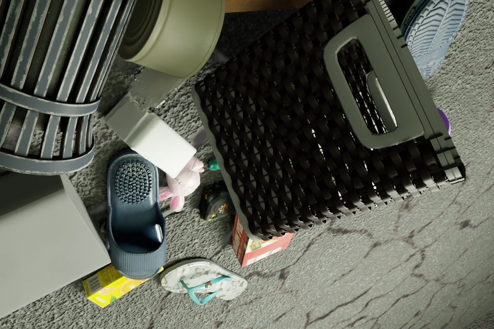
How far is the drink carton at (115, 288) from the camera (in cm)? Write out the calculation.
Opposite edges: (102, 307), (148, 278)
True span across the view ~ 10.2 cm
Apparent span = sqrt((148 - 102)**2 + (307 - 278)**2) = 54 px
Focal length ~ 440 px
Depth = focal length * true span / apparent span = 440 * 10.2 / 54 = 83.1 cm
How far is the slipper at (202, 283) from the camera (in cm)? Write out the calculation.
Opposite edges: (170, 266), (235, 297)
True span across the view ~ 16.2 cm
Apparent span = sqrt((235 - 170)**2 + (297 - 266)**2) = 72 px
Depth = focal length * true span / apparent span = 440 * 16.2 / 72 = 99.0 cm
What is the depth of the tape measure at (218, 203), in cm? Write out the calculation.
Opposite edges: (198, 211), (231, 198)
True span across the view ~ 6.5 cm
Apparent span = sqrt((231 - 198)**2 + (211 - 198)**2) = 35 px
Depth = focal length * true span / apparent span = 440 * 6.5 / 35 = 81.7 cm
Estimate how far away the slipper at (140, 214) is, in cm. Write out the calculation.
Opposite edges: (134, 151), (134, 279)
True span across the view ~ 20.7 cm
Apparent span = 279 - 151 = 128 px
Depth = focal length * true span / apparent span = 440 * 20.7 / 128 = 71.2 cm
